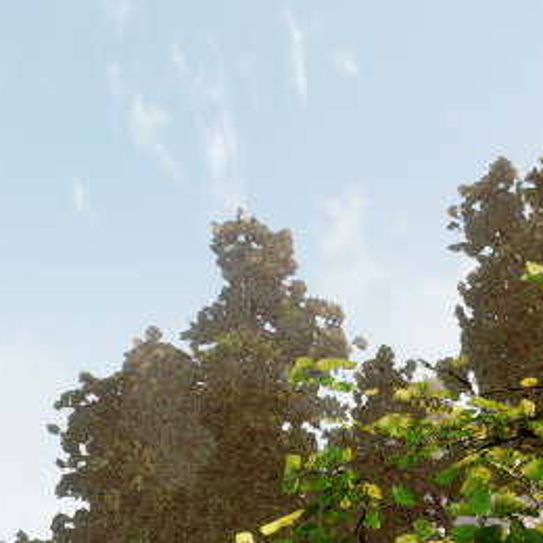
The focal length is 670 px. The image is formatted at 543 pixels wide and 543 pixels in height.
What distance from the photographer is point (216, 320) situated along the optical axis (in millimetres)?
75292

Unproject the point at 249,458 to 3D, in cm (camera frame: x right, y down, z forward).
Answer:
(-134, 1269, 4362)

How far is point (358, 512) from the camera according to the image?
132 ft

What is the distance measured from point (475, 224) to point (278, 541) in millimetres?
52230

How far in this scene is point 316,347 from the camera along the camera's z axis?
229 feet

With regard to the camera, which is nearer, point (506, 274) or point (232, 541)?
point (232, 541)

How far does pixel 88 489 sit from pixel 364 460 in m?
24.0

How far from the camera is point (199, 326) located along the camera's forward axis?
77624mm

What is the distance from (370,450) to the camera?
45813mm

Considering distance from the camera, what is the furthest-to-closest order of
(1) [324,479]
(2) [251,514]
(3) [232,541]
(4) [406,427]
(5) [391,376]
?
(5) [391,376] > (2) [251,514] > (3) [232,541] > (4) [406,427] > (1) [324,479]

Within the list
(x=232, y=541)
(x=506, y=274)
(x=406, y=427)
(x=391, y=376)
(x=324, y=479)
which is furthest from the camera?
(x=506, y=274)

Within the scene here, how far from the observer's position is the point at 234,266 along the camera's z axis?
3196 inches

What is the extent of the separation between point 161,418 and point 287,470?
2392 inches

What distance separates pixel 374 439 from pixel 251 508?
997 centimetres

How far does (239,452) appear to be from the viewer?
41.3m

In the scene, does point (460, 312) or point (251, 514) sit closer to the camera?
point (251, 514)

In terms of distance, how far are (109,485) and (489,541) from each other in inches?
1899

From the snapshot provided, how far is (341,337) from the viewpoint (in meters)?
66.6

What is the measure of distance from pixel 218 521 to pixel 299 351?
32.3 meters

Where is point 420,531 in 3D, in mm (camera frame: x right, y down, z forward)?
(1641, 2878, 6902)

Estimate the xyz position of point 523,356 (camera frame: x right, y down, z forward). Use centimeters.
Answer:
(1690, 587, 4278)

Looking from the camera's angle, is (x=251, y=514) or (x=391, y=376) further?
(x=391, y=376)

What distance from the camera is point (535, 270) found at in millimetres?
5616
